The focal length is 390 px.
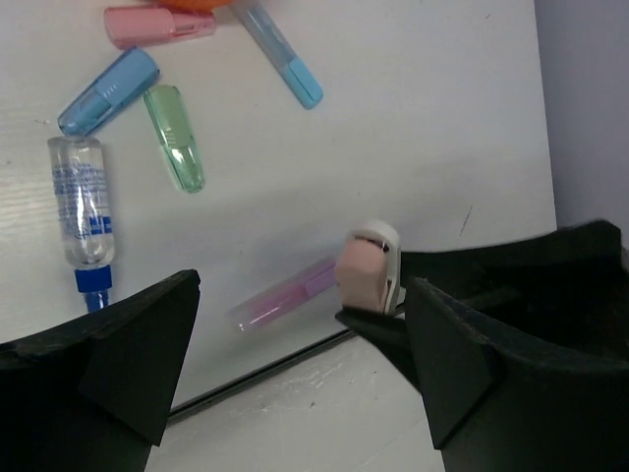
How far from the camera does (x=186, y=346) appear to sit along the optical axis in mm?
138

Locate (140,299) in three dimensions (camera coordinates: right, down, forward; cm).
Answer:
(-5.0, 1.7, 11.0)

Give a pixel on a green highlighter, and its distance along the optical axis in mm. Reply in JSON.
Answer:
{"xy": [175, 138], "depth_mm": 302}

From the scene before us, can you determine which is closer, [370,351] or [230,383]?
[230,383]

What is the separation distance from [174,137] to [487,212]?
424mm

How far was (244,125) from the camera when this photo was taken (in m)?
0.344

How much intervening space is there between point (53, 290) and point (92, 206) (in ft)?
0.224

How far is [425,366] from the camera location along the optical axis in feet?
0.392

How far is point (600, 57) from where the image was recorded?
570 millimetres

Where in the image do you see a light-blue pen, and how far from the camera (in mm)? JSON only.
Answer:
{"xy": [278, 51], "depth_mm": 347}

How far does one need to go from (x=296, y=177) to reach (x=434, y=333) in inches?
11.14

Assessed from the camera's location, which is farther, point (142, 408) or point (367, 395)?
point (367, 395)

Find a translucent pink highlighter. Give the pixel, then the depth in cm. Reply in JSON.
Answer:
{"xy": [285, 295], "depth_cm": 36.9}

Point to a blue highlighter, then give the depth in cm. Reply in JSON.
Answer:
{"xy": [108, 90], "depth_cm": 27.6}

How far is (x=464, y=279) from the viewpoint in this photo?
0.665ft

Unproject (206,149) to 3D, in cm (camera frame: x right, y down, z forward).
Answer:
(-9.1, -7.6, 32.8)

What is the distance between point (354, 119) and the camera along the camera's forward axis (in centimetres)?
40.8

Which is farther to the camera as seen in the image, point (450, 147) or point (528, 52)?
point (528, 52)

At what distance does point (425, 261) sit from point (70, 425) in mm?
171

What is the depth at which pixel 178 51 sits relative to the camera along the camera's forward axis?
1.025 ft

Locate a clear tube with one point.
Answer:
[81,211]

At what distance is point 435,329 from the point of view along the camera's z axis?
109 mm
